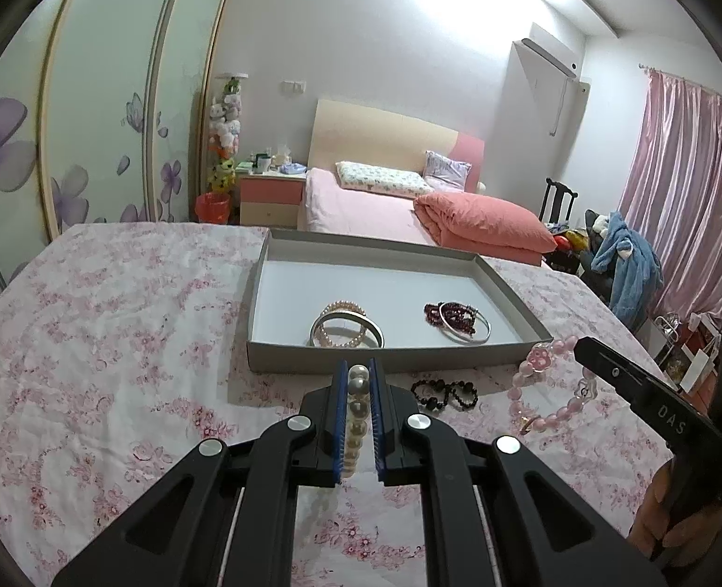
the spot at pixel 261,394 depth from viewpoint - 20.4 centimetres
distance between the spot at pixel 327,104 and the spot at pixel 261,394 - 218.9 centimetres
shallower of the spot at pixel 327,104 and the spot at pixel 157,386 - the spot at pixel 157,386
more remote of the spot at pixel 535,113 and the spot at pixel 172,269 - the spot at pixel 535,113
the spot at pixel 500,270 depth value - 50.4 centimetres
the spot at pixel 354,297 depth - 33.4 centimetres
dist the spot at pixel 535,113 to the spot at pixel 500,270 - 280.3 centimetres
